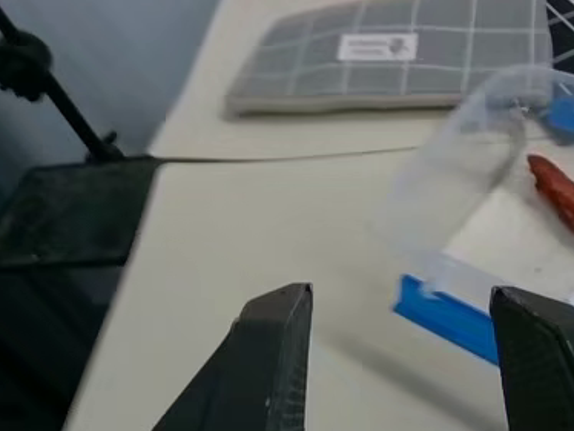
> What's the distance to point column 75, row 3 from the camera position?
85.6 centimetres from the camera.
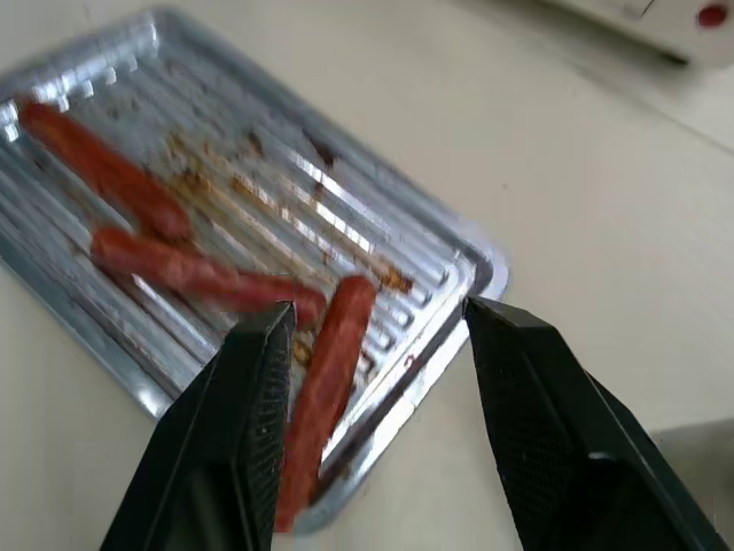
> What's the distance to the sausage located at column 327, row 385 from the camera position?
17.0 centimetres from the camera.
